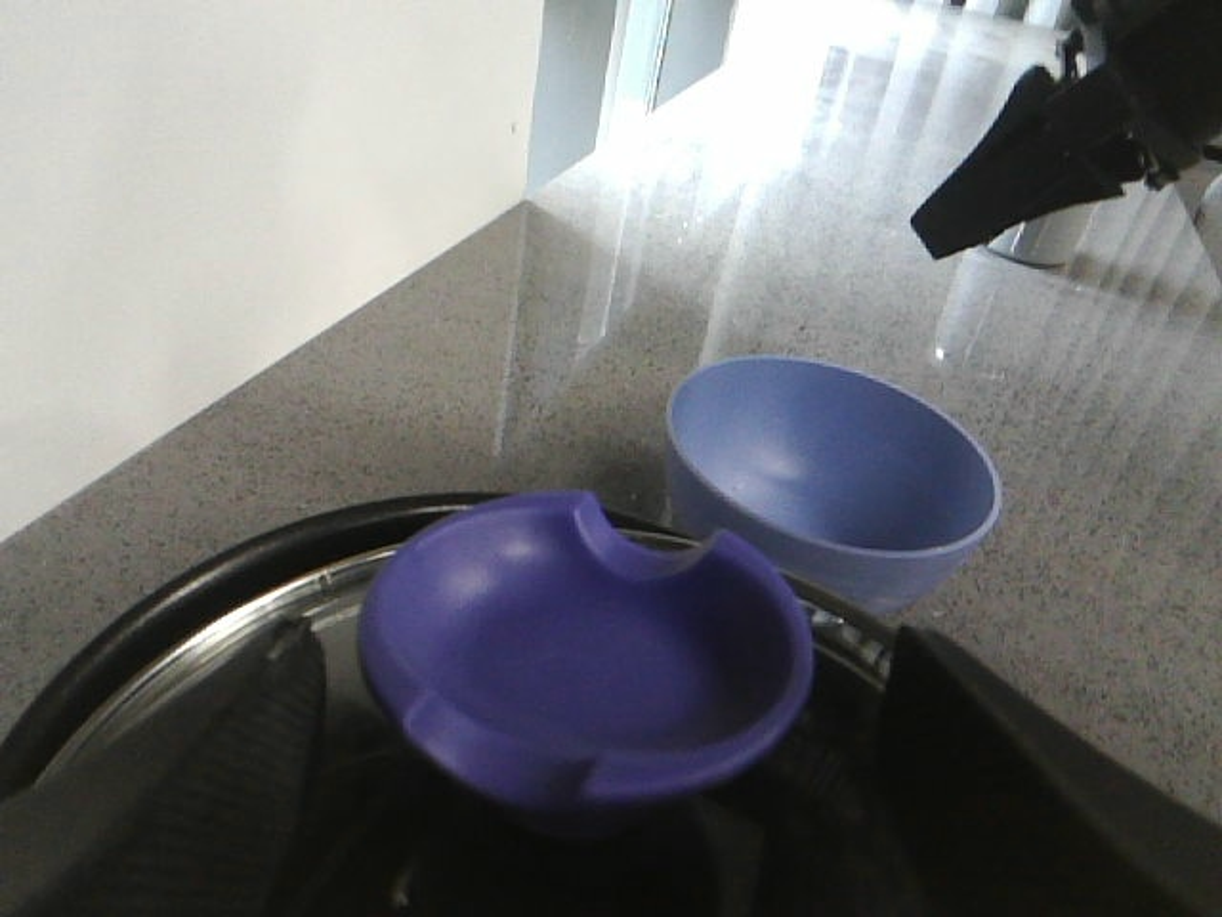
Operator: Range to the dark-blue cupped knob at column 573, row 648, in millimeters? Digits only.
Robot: 134
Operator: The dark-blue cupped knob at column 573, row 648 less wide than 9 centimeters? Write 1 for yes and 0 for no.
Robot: 1
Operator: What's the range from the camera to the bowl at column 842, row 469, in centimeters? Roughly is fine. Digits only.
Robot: 49
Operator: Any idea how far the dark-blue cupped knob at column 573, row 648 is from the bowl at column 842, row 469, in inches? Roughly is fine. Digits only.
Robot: 15
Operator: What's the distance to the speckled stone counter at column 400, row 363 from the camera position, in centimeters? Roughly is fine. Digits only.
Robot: 53
